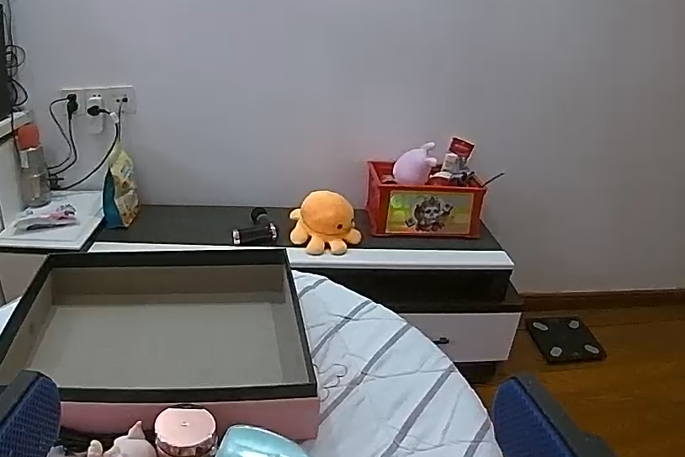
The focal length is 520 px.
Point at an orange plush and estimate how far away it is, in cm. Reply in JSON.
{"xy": [322, 218], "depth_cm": 136.5}
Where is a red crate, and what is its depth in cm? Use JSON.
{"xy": [397, 210], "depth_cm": 144.0}
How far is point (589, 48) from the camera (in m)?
1.432
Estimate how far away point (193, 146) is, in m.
1.597
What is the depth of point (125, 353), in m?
0.490
